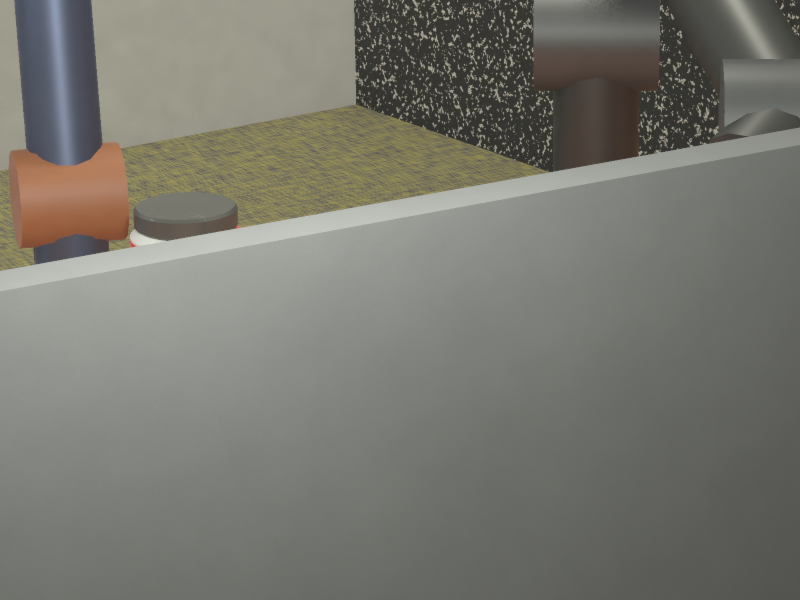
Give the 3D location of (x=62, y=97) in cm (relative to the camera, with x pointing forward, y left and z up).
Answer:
(192.6, 23.5, 14.1)

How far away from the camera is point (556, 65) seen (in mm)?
2154

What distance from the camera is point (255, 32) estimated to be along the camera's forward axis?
18.870 feet

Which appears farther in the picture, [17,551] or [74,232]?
[74,232]

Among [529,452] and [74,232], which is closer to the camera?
[529,452]

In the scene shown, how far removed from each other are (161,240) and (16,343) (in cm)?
95.8

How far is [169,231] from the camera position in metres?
1.840

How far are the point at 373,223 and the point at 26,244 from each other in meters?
1.024

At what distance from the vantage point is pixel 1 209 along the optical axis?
5.228 metres

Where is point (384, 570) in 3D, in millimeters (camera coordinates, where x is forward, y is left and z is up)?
(990, 6, -97)

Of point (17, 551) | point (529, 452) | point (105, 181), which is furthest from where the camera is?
point (105, 181)

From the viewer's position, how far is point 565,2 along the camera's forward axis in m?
2.149

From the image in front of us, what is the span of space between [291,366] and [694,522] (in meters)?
0.198

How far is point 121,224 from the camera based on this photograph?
1944 mm

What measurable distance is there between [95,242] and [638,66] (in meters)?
0.469

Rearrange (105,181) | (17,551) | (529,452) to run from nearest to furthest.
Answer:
(17,551) < (529,452) < (105,181)

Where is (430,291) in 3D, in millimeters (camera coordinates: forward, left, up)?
(968, -11, 3)

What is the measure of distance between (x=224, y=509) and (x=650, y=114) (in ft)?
13.865

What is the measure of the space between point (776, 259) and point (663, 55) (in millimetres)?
4049

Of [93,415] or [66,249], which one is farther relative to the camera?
[66,249]

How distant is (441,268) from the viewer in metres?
0.968

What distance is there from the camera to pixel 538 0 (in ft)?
7.056

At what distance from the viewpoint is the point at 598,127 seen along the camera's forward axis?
217.5cm
